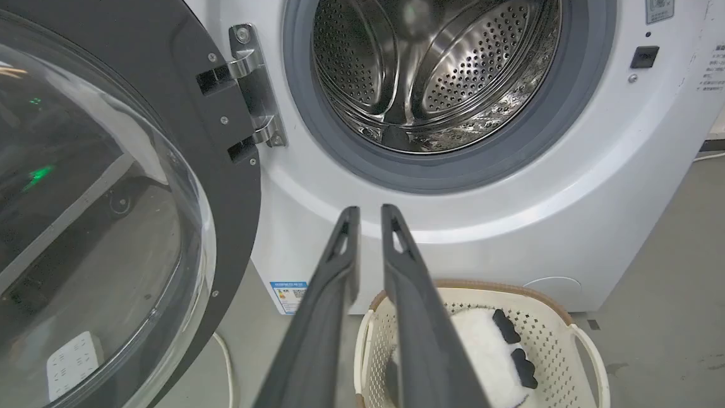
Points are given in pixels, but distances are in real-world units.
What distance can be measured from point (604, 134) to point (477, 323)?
31.3cm

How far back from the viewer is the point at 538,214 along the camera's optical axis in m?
0.418

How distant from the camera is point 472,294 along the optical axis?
50.4cm

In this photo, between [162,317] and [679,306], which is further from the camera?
[679,306]

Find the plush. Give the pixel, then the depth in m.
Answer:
[485,357], 0.434 m

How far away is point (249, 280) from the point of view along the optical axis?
728mm

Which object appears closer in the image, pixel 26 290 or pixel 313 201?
pixel 26 290

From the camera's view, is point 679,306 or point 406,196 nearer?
point 406,196

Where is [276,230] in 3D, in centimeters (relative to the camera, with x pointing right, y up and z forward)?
(-13.1, -4.1, 47.1)

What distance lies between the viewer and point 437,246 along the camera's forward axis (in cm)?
46.5

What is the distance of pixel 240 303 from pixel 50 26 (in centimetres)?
61.7

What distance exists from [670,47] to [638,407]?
0.522m

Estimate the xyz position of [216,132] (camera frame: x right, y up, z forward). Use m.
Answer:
(-0.141, 0.069, 0.297)

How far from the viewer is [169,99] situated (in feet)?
0.830

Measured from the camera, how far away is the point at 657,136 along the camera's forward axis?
32.4 cm

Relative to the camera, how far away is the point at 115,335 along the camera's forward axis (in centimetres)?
29.1

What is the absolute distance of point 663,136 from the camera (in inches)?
12.73

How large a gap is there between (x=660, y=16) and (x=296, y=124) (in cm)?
39.2
